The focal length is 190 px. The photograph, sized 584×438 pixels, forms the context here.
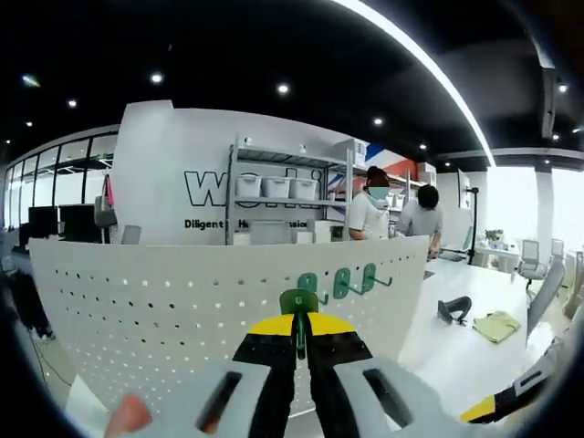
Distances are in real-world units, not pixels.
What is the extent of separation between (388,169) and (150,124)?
4345mm

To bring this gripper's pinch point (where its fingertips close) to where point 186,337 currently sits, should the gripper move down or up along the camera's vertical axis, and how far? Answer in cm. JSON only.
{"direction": "down", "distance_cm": 7.6}

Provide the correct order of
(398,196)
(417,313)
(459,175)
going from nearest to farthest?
(417,313) < (459,175) < (398,196)

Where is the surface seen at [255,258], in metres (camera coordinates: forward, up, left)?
(0.190, -0.036, 0.042)

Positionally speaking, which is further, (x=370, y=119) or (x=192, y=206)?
(x=370, y=119)

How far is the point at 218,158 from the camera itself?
2310 mm

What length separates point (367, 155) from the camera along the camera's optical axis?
341.0 centimetres

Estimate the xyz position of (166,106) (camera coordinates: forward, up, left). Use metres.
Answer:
(1.792, 1.579, 1.762)

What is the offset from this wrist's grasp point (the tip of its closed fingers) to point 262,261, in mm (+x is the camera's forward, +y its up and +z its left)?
(68, 12, 33)

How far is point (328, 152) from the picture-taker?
3058mm

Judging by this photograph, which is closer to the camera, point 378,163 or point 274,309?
point 274,309

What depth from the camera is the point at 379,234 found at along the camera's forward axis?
1.595 m

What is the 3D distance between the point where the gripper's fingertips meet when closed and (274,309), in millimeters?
94

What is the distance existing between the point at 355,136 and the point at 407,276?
3626 mm

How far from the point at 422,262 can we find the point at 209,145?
2623 millimetres

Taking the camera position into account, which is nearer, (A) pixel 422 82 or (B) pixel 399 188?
(A) pixel 422 82

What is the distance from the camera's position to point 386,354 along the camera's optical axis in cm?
33.1

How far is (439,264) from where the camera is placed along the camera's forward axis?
132.0 centimetres

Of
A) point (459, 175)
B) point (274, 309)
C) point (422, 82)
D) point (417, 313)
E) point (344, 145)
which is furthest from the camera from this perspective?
point (344, 145)

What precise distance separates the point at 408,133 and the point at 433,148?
1126 mm

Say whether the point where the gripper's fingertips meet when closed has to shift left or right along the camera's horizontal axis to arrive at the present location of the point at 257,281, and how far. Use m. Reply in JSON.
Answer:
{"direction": "left", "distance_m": 0.038}

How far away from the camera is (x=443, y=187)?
4.341 m

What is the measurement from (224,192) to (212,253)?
2.441 metres

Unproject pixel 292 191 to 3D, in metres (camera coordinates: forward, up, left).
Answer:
(2.216, 0.373, 0.054)

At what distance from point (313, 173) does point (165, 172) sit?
85.40 inches

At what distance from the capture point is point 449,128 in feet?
8.384

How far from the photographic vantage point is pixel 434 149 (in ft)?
11.764
